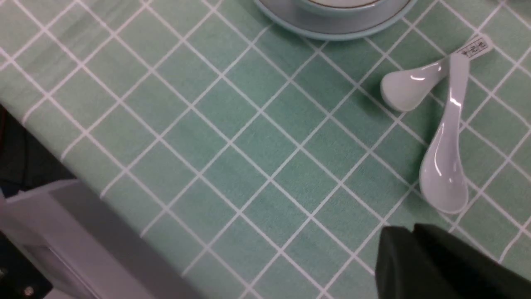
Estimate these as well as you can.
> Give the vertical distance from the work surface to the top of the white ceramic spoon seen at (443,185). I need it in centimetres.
2.1
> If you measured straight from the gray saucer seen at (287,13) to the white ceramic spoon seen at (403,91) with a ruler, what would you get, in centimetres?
12.1
